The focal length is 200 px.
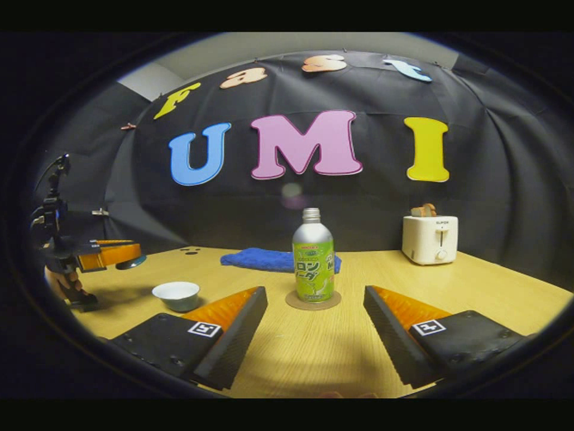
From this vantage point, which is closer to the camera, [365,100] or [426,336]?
[426,336]

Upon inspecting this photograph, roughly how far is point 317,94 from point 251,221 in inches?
22.34

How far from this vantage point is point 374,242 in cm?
58.7

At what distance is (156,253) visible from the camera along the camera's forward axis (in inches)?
26.54

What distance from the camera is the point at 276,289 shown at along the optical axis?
1.207 feet

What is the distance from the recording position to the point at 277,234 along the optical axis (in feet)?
2.169

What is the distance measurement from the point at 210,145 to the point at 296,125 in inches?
12.88

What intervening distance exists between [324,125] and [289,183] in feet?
0.816

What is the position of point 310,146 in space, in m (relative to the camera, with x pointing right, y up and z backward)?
(0.068, 0.249, -0.569)

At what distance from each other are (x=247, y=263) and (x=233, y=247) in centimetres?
21.5

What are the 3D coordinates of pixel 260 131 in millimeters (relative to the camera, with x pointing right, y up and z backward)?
(-99, 327, -597)

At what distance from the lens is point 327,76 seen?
52.7cm

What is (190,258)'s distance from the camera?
0.609 meters

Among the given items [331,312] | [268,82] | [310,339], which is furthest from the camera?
[268,82]

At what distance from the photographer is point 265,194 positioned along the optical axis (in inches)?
25.13

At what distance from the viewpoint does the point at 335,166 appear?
1.845 feet

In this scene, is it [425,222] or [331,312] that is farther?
[425,222]
